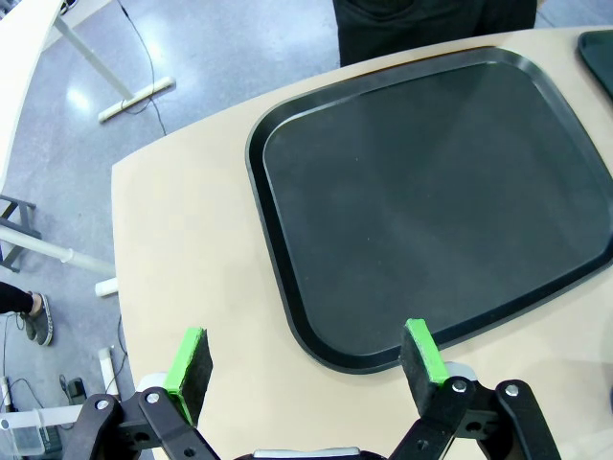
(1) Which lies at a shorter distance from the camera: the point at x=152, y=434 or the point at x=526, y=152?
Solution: The point at x=152, y=434.
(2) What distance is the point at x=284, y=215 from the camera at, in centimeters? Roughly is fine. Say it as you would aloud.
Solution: Thirty-one centimetres.
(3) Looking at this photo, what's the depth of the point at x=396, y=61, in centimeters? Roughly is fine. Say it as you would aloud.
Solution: Thirty-four centimetres.
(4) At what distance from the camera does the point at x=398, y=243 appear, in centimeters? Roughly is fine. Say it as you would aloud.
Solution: Twenty-eight centimetres.
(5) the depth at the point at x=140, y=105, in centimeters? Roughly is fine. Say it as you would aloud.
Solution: One hundred sixty-two centimetres.
